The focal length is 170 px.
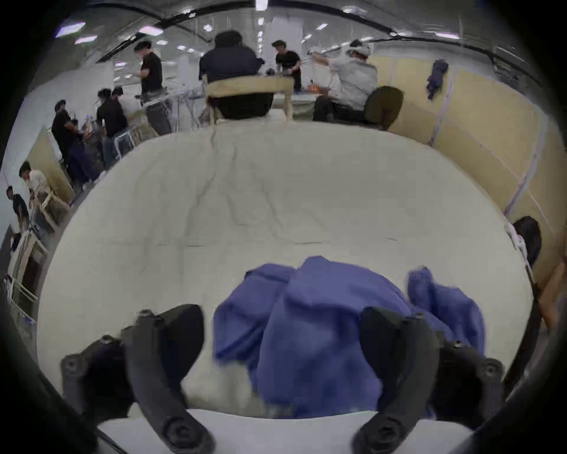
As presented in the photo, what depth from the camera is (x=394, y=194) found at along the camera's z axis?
32.0 cm

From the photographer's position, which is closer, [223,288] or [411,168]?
[223,288]

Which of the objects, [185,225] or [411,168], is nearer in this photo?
[185,225]

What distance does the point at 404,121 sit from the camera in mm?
1365

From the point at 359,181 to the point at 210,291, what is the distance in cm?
35.2

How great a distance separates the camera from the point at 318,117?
57.93 inches

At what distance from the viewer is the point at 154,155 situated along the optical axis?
1.457ft

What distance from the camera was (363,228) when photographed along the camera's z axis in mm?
251

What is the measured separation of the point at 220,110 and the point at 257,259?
1026 mm

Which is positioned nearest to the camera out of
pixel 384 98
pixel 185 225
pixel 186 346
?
pixel 186 346

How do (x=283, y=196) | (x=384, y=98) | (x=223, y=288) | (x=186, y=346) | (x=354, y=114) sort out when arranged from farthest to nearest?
1. (x=354, y=114)
2. (x=384, y=98)
3. (x=283, y=196)
4. (x=223, y=288)
5. (x=186, y=346)

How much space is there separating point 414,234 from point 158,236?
0.442 metres

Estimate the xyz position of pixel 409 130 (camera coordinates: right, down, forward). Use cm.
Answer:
(142.0, -110.3, 133.9)

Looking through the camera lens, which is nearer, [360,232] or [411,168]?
[360,232]

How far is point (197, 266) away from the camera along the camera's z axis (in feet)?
0.649

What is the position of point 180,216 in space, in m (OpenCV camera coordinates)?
(-0.178, -0.019, 0.254)

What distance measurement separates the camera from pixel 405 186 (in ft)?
1.143

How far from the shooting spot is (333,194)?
0.304m

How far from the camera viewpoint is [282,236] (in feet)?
0.771

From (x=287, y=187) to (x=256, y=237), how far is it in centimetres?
12.8

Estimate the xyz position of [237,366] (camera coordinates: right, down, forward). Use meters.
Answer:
(-0.045, 0.138, 0.125)

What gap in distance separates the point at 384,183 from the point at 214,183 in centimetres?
38.5

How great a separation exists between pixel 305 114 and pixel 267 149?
4.868ft
